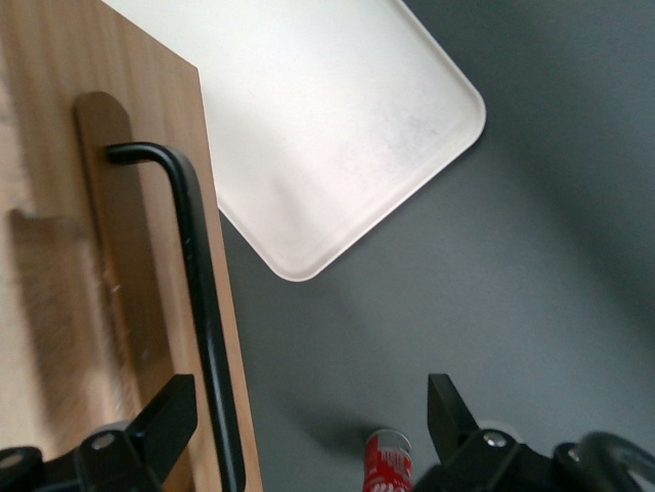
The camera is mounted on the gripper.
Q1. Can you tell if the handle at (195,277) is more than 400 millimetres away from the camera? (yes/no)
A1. no

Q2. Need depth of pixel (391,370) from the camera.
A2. The depth is 436 millimetres.

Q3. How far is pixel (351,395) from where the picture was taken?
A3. 447 millimetres from the camera.

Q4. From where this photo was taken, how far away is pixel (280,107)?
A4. It's 406 millimetres away.

